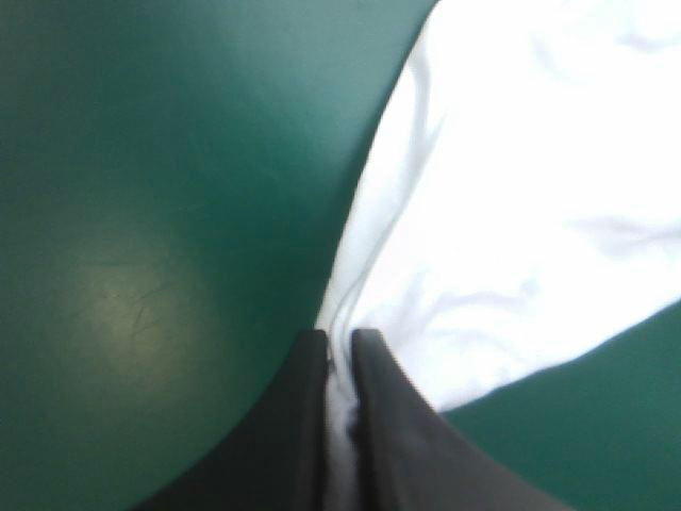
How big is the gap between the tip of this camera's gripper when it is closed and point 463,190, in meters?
0.08

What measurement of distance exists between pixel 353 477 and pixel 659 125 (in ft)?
0.51

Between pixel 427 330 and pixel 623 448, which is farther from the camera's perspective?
pixel 623 448

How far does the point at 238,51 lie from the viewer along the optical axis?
0.593 ft

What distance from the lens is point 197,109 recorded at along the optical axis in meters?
0.18

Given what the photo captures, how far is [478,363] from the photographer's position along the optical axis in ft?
0.59

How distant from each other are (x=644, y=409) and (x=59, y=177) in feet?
0.82

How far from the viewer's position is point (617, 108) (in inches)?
7.02

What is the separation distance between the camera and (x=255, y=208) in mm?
196

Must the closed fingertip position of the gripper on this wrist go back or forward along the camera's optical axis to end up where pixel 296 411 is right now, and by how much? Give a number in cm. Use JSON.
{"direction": "back", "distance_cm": 3.8}

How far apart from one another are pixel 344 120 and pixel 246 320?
3.39 inches

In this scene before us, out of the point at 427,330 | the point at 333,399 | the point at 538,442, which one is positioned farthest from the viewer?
the point at 538,442

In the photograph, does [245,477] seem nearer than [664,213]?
Yes

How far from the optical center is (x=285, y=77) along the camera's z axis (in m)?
0.18

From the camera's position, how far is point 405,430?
0.252 ft

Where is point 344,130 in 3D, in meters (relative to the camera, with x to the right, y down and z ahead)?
(0.003, -0.036, 0.191)

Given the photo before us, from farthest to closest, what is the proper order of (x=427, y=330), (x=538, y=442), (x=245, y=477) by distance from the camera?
(x=538, y=442) → (x=427, y=330) → (x=245, y=477)

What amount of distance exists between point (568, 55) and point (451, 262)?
0.08m

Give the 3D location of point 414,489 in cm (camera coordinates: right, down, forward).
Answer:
(0.9, 3.0, 6.2)

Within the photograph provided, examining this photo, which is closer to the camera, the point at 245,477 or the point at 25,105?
the point at 245,477

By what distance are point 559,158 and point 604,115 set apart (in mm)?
21

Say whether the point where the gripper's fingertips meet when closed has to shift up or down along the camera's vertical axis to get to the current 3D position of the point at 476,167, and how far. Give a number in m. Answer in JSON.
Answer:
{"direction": "up", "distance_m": 0.052}

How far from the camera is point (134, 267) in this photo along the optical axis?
19.8 cm

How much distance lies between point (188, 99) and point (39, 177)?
5.9 cm

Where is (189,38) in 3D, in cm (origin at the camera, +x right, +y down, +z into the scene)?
(-4.9, -6.4, 17.8)

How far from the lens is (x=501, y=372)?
0.18 metres

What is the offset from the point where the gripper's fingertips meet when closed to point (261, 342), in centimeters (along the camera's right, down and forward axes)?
(-3.1, 1.3, 8.9)
